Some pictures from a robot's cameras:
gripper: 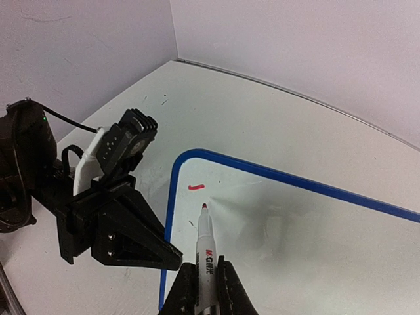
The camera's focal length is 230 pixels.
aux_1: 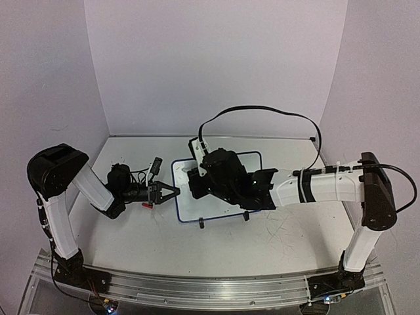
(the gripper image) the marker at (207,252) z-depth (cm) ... 9.6
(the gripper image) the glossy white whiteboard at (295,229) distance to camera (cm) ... 13.3
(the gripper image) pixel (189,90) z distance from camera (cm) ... 56.2
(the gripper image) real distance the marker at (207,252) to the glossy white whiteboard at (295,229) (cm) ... 6.8
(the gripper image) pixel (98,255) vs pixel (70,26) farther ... pixel (70,26)
